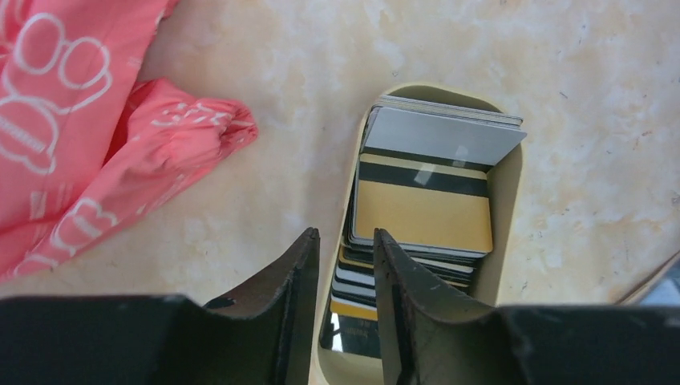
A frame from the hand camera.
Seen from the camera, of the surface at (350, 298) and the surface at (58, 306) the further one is the surface at (350, 298).
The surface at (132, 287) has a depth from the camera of 8.7 in.
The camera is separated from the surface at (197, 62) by 9.1 in.
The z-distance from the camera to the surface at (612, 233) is 10.1 in.
